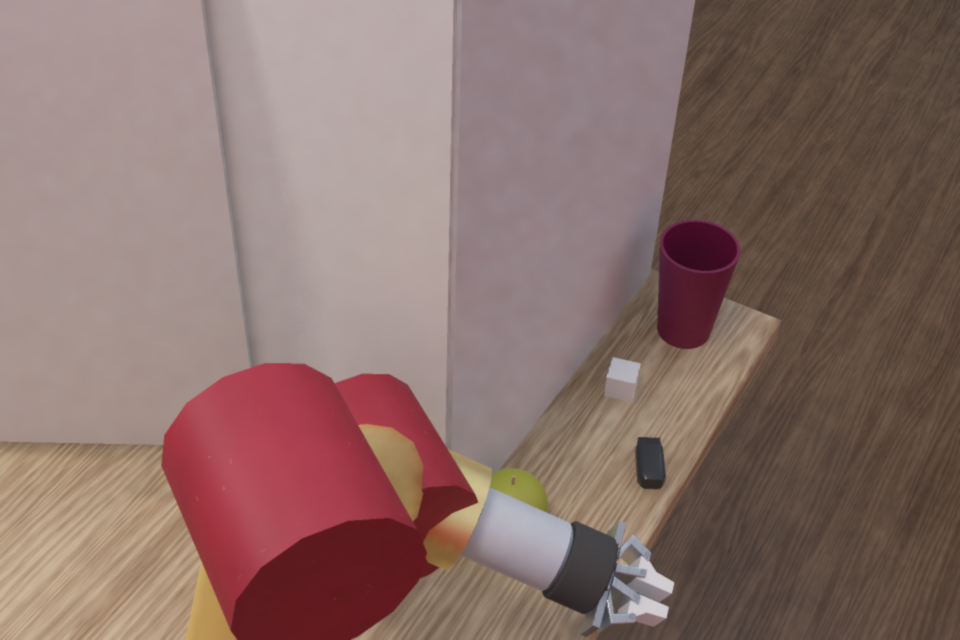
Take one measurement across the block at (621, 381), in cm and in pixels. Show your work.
Physical size ≈ 3.7 cm
Opposite edges: (618, 398), (626, 360)
Size in the image = sqrt((626 - 618)^2 + (398 - 360)^2) = 39 px
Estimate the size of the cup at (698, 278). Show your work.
Physical size ≈ 12.7 cm
Opposite edges: (696, 347), (700, 220)
Size in the image = sqrt((700 - 696)^2 + (347 - 220)^2) = 127 px
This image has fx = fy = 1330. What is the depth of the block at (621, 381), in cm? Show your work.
Distance = focal length * physical size / size in the image = 1330 * 3.7 / 39 = 126.2 cm
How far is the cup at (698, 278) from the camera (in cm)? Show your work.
Distance = focal length * physical size / size in the image = 1330 * 12.7 / 127 = 133.0 cm
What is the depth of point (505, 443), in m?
1.198
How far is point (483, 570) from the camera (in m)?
1.134
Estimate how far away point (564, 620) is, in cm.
110.1
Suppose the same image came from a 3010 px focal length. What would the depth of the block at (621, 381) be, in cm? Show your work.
Distance = focal length * physical size / size in the image = 3010 * 3.7 / 39 = 285.6 cm
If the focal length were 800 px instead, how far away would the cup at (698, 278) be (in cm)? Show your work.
Distance = focal length * physical size / size in the image = 800 * 12.7 / 127 = 80.0 cm
